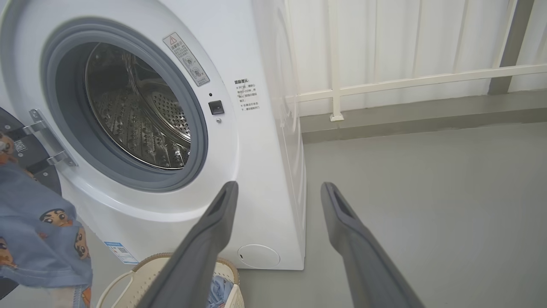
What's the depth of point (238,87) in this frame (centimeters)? about 30.7 cm
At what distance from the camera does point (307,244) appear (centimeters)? about 62.7 cm
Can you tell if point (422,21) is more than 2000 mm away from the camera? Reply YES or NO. NO
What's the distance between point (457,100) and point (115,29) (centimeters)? about 148.7 cm
